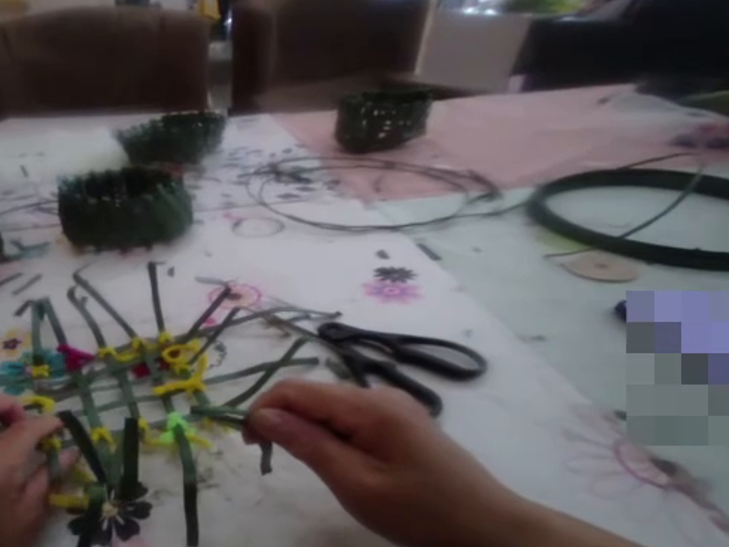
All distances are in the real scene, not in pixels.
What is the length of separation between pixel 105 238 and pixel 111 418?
30.3 cm

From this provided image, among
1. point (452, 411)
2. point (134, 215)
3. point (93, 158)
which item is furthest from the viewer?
point (93, 158)

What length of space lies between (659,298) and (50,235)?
0.641 m

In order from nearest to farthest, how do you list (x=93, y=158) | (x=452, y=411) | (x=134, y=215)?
(x=452, y=411)
(x=134, y=215)
(x=93, y=158)

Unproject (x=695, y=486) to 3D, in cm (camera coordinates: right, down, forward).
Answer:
(18.1, 16.6, 34.1)

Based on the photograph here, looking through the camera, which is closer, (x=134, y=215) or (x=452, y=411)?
(x=452, y=411)

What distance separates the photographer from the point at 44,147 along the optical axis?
0.810 m

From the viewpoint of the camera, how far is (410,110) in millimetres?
838

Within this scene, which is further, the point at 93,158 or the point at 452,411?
the point at 93,158

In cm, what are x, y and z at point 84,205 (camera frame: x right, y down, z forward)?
(-29.7, -10.3, 44.8)

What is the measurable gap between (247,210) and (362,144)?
339mm

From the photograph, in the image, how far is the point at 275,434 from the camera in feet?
0.665

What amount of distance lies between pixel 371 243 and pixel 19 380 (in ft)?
1.362

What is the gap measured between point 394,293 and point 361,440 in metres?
0.291

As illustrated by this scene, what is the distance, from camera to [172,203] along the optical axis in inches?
19.60

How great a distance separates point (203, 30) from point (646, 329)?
1.406 metres

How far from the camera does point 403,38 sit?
1803 mm

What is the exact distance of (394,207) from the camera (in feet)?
2.205

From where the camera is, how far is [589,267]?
1.881 ft

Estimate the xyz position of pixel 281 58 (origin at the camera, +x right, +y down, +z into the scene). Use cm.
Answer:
(-26.6, -90.4, 152.3)

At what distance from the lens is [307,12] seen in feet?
4.959

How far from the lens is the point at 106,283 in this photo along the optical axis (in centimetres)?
44.1
